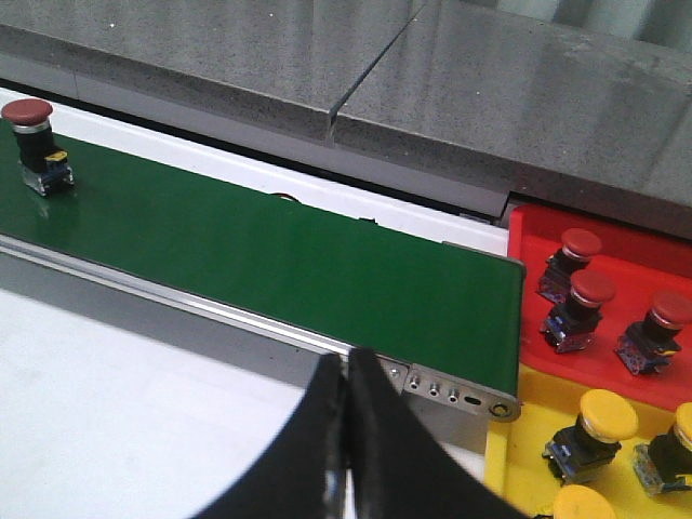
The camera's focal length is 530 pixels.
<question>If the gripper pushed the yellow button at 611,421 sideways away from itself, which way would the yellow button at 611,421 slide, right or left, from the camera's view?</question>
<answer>right</answer>
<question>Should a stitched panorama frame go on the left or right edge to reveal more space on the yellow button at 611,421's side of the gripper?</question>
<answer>right</answer>
